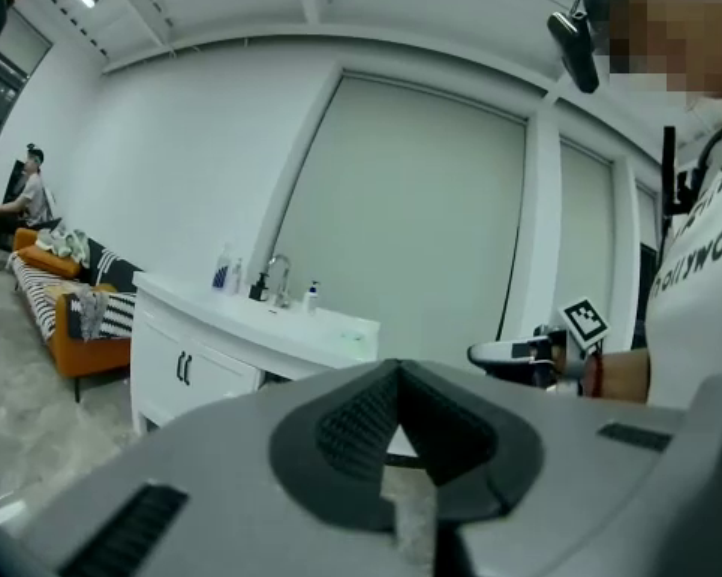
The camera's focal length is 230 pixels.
Between the surface at x=529, y=382 and the surface at x=432, y=198, the greater distance from the camera belongs to the surface at x=432, y=198.
The depth of the surface at x=330, y=206 is 136.6 cm.
The surface at x=312, y=327 sits 95.1 cm from the camera.
